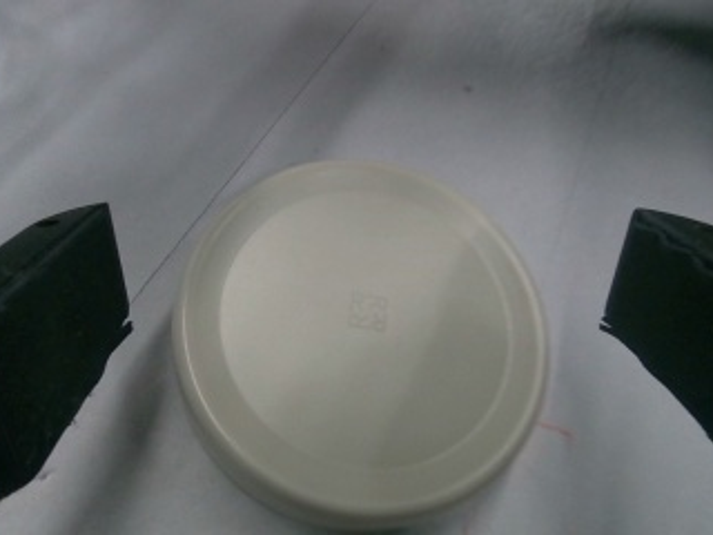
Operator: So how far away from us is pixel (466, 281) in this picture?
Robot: ~11.1 cm.
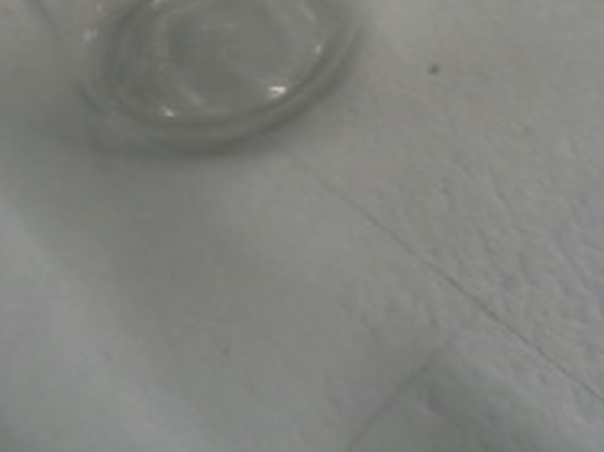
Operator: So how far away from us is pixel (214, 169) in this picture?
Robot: ~17.9 cm.
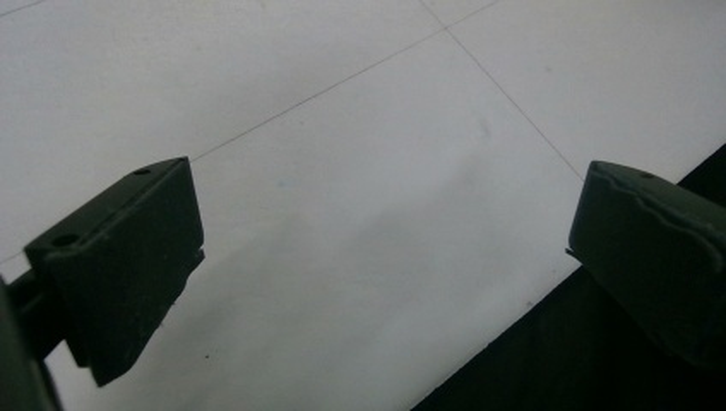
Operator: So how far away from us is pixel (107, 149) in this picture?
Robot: ~12.7 cm.
